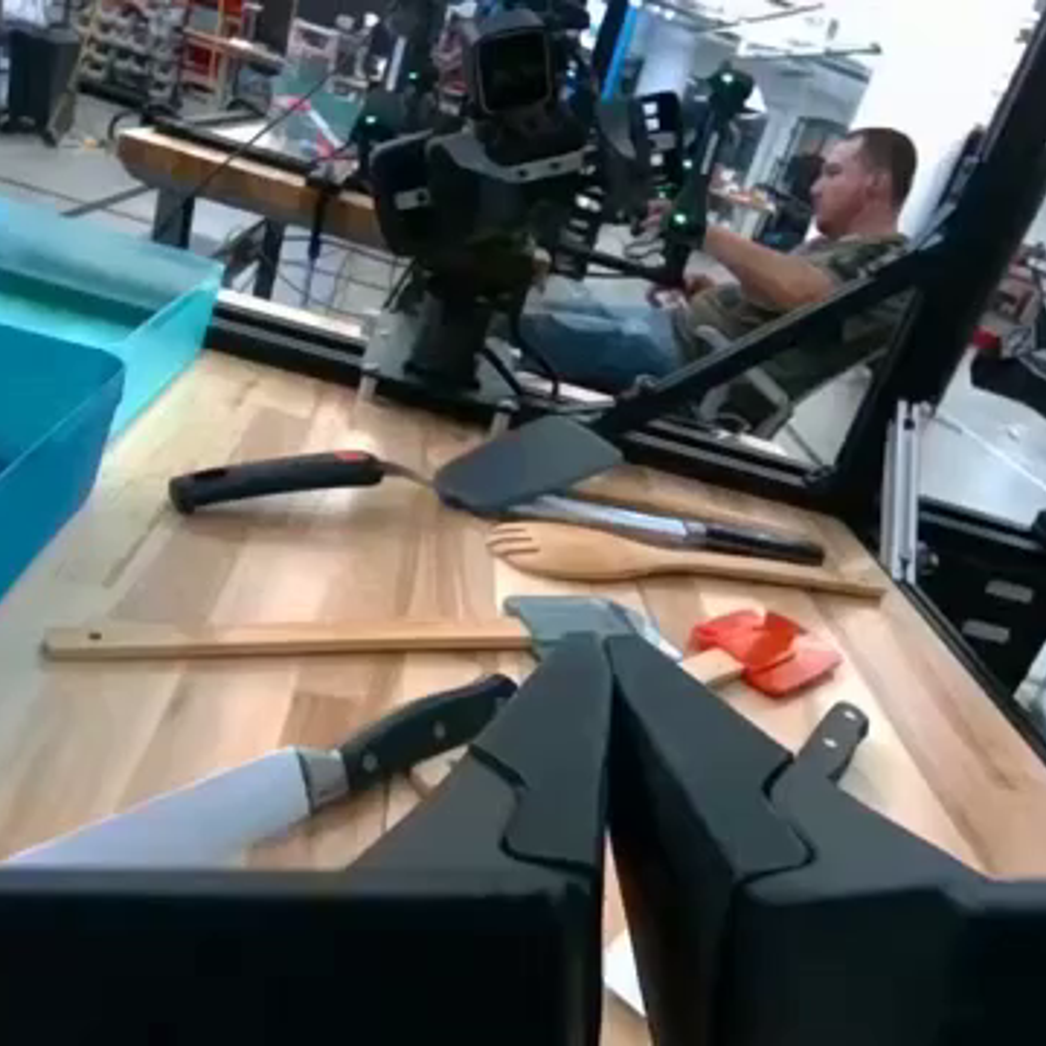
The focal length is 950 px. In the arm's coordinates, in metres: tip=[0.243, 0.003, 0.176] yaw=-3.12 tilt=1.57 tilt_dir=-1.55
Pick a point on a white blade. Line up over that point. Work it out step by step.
White blade: at (193, 826)
Spot straight below the gripper: below the picture
Gap right in the picture ≈ -0.075 m
Gap up in the picture ≈ 0.147 m
Picture right, in the arm's axes = (cos(yaw), sin(yaw)) = (cos(-3.12), sin(-3.12)) = (-1.000, -0.022)
Picture up, in the arm's axes = (-sin(yaw), cos(yaw)) = (0.022, -1.000)
Move = gap right × picture right + gap up × picture up = -0.075 × (-1.000, -0.022) + 0.147 × (0.022, -1.000) = (0.078, -0.145) m
Target = tip + move = (0.243, 0.003) + (0.078, -0.145) = (0.321, -0.142) m
Length of the move = √(0.078² + (-0.145)²) = 0.165 m
Lined up before moving (within 0.02 m)? 0.165 ≥ 0.02, so no
